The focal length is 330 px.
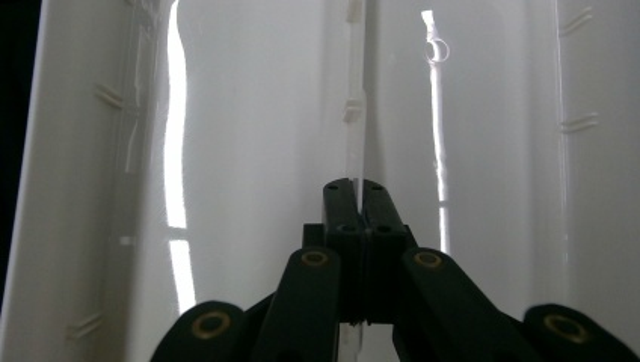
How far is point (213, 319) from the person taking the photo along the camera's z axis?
2.48 inches

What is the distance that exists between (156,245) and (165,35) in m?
0.122

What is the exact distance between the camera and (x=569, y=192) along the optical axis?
0.190 metres

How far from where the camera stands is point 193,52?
19.2 cm

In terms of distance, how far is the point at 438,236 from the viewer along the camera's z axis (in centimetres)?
18.6

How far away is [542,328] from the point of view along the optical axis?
61 millimetres

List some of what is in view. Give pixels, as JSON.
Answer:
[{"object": "thin clear strip", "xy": [355, 113]}]

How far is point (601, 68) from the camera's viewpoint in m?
0.178

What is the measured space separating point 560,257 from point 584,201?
34mm

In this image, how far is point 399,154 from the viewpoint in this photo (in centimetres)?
19.0

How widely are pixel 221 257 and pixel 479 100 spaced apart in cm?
17.5

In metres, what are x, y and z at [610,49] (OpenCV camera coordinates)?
(0.156, -0.071, 0.175)

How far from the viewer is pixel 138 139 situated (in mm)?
185

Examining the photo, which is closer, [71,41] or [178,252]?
[71,41]

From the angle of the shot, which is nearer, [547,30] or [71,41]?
[71,41]

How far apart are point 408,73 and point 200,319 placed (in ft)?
0.579

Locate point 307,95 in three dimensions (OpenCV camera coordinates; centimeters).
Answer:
(-0.7, -4.9, 19.1)
